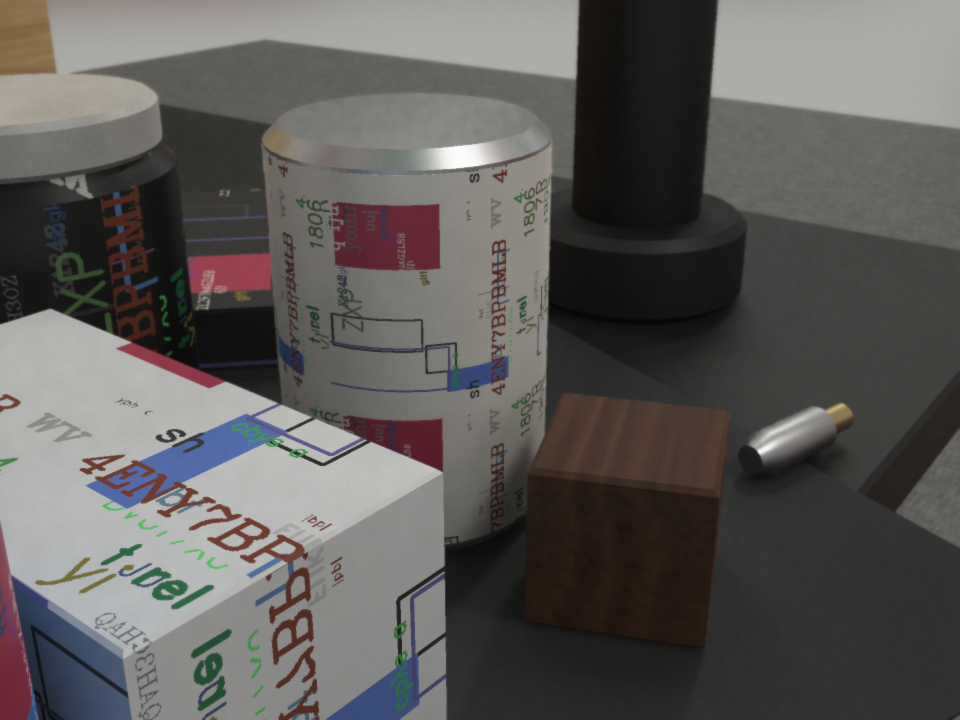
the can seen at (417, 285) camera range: 27.7 cm
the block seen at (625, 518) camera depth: 26.5 cm
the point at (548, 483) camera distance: 26.6 cm
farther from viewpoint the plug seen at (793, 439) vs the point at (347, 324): the plug seen at (793, 439)
